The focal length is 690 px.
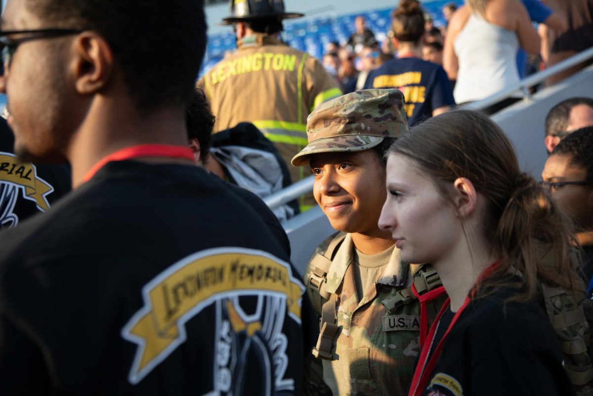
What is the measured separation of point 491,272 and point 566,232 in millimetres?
317

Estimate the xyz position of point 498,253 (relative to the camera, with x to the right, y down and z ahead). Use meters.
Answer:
(0.58, 0.16, 2.00)

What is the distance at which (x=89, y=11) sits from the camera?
3.64ft

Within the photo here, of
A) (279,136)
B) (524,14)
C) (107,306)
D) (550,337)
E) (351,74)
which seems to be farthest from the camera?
(351,74)

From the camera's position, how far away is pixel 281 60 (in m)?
4.38

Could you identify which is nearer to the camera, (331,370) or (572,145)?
(331,370)

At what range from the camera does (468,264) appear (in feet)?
6.53

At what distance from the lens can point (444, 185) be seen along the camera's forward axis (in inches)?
79.3

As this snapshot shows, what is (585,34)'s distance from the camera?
6418 mm

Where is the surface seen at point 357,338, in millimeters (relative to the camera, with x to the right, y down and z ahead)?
(212, 488, 2408)

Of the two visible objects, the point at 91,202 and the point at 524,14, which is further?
the point at 524,14

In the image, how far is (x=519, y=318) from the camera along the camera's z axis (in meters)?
1.76

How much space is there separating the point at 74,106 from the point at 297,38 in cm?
1823

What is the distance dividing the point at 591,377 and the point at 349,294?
838 millimetres

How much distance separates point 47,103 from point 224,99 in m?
3.33

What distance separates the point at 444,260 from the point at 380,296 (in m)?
0.46

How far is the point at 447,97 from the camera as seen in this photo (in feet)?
14.8

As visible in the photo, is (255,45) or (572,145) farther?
(255,45)

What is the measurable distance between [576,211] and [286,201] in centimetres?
148

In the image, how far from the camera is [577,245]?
7.32 feet

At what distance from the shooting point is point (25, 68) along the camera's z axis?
1173mm

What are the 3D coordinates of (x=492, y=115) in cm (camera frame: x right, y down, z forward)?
(166, -70, 586)

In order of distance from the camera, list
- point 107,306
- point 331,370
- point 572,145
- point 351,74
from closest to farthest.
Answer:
point 107,306, point 331,370, point 572,145, point 351,74
